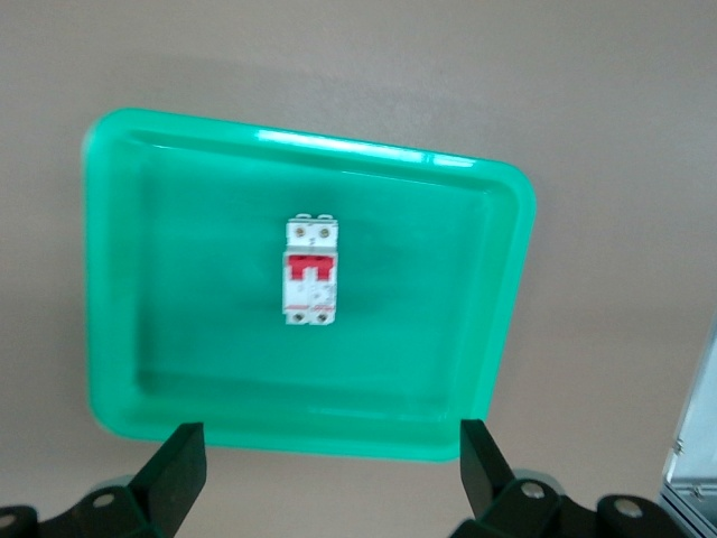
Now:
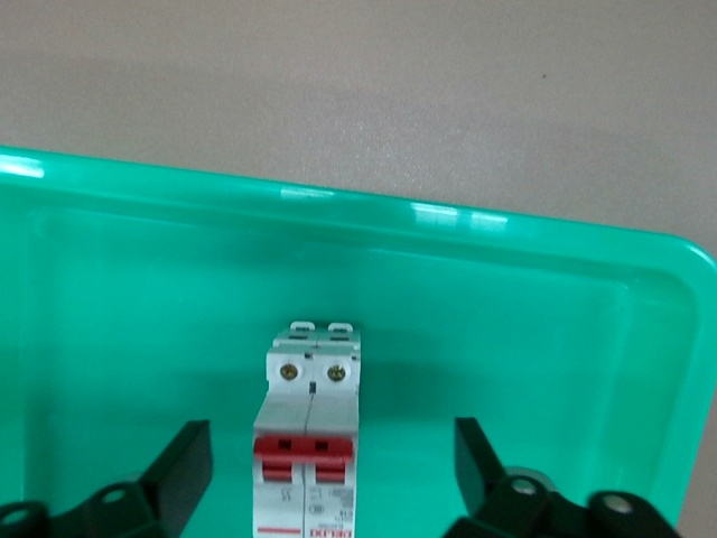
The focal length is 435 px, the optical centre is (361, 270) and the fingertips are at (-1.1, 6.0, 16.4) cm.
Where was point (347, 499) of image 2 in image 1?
[331, 290]
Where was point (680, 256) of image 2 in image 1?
[510, 174]
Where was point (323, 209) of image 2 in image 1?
[315, 146]
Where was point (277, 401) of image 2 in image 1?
[293, 247]
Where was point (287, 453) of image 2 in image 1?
[301, 263]
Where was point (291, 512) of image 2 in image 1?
[303, 297]
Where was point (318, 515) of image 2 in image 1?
[317, 298]
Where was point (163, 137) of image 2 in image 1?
[219, 103]
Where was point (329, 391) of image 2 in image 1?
[321, 243]
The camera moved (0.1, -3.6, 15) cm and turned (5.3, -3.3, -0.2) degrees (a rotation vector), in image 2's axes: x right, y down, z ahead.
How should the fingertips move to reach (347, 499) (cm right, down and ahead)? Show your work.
Same point in image 1: (331, 290)
Lens distortion: small
Without the rotation = (331, 290) rotated by (-5.3, 3.3, 0.2) degrees = (356, 330)
Shift in y = 330 − 499 = -169 px
Pixels from centre = 330 − 270 = 60 px
Depth = (focal length × move down − pixels from centre × move ahead) ÷ shift = (435 × (-3.6) − 60 × 15) ÷ (-169) = (-1566 − 900) ÷ (-169) = -2466 ÷ (-169) = 14.6 cm
Right of the camera = (x − centre x) × depth ÷ focal length = (347 − 361) × 14.6 ÷ 435 = -0.5 cm
Down from the camera = (y − centre y) × depth ÷ focal length = (499 − 270) × 14.6 ÷ 435 = 7.7 cm
From the fingertips = (right, down, depth) − fingertips = (-0.5, 7.7, 14.6) − (-1.1, 6.0, 16.4) = (0.6, 1.7, -1.8) cm
Is that point where the fingertips would close? maybe
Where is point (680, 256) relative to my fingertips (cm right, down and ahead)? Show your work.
Same point in image 1: (510, 174)
Lens distortion: small
Without the rotation = (510, 174) rotated by (-5.3, 3.3, 0.2) degrees = (536, 214)
Shift in x = 536 − 680 = -144 px
Pixels from centre = 536 − 361 = 175 px
Depth = (focal length × move right − pixels from centre × move ahead) ÷ shift = (435 × 0.1 − 175 × 15) ÷ (-144) = (43.5 − 2625) ÷ (-144) = -2581.5 ÷ (-144) = 17.9 cm
Right of the camera ≈ 13.3 cm
Down from the camera ≈ -0.6 cm
From the fingertips = (right, down, depth) − fingertips = (13.3, -0.6, 17.9) − (-1.1, 6.0, 16.4) = (14.4, -6.6, 1.5) cm
Is that point where the fingertips would close? no
